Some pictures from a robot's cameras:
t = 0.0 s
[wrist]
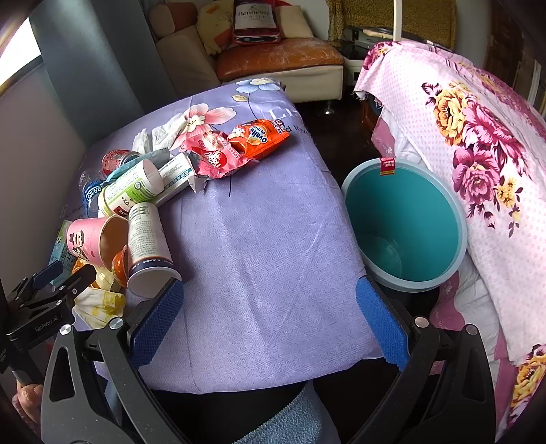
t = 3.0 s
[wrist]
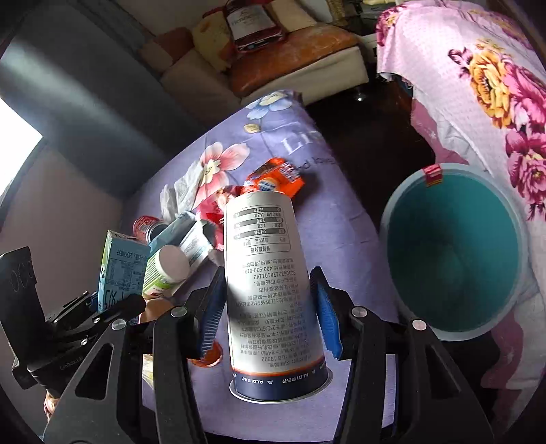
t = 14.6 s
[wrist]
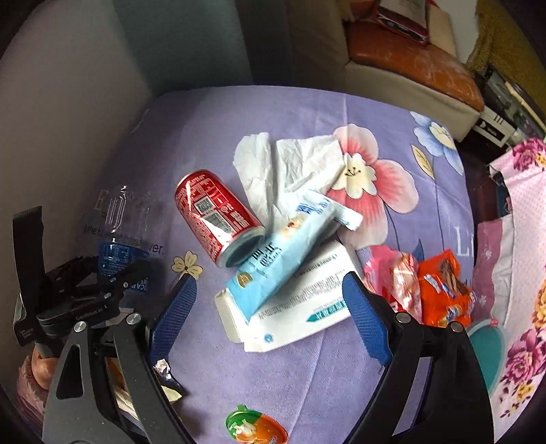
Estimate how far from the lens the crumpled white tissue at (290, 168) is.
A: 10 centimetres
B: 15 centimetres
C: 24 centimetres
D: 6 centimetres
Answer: C
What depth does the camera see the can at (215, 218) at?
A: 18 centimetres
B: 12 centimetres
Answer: A
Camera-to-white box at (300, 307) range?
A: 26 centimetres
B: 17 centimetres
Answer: B
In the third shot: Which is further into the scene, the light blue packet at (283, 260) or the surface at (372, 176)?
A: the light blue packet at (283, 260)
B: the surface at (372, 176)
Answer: B
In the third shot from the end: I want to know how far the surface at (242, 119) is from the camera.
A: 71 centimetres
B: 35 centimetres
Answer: B
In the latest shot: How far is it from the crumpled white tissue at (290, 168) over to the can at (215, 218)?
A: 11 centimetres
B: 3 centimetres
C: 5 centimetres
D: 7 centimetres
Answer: A
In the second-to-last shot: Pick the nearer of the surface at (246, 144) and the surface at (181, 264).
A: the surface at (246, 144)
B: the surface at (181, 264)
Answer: B
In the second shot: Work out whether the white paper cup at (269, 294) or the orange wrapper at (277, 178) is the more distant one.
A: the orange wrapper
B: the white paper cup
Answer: A
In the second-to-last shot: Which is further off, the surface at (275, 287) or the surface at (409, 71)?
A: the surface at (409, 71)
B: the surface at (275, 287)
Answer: A
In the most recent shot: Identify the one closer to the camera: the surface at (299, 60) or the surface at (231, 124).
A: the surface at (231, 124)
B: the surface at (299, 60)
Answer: A
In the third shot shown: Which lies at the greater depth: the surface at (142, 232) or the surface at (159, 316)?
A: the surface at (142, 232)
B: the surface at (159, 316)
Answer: A
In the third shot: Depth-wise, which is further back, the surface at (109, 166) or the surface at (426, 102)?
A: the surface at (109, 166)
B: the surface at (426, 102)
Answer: B
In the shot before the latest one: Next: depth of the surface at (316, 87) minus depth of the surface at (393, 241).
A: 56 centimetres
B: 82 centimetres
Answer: A
